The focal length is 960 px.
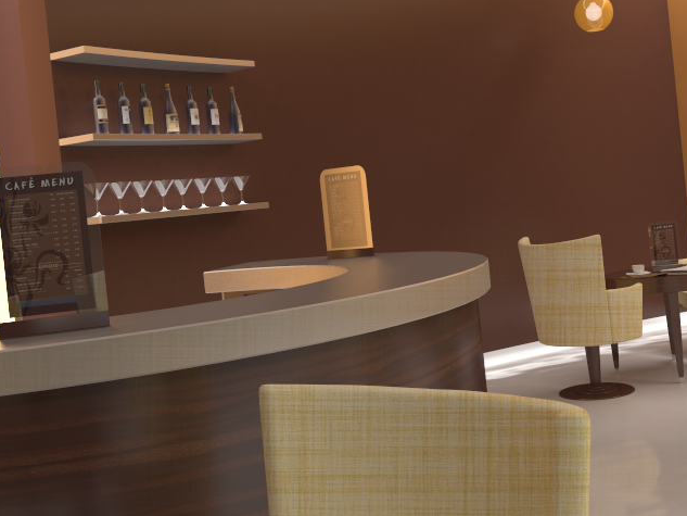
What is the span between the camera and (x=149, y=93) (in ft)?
18.4

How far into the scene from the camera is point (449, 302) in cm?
284

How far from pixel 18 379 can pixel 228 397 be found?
0.48 metres

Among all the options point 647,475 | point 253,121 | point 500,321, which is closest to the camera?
point 647,475

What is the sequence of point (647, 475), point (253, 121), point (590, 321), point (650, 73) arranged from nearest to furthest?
point (647, 475), point (590, 321), point (253, 121), point (650, 73)

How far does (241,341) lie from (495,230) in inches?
212

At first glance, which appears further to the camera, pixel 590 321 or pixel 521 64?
pixel 521 64

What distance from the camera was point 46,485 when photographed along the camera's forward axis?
2.25m

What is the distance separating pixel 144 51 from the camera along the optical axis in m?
5.59

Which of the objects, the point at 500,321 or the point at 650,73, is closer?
the point at 500,321

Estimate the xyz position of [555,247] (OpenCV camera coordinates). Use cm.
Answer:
(127, -6, 572)

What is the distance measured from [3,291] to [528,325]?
573 centimetres

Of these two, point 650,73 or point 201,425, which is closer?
point 201,425

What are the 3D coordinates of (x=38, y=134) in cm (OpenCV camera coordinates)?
(-160, -65, 516)

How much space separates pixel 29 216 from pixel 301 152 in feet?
13.5

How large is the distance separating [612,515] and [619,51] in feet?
17.2

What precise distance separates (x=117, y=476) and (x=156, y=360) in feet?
0.93

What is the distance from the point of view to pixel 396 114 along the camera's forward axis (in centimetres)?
700

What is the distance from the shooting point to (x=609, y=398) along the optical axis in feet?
19.2

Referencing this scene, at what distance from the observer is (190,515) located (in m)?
2.34

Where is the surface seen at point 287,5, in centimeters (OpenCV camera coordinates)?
(-38, -169, 642)

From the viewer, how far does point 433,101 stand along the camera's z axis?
7196mm

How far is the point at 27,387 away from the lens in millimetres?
2188
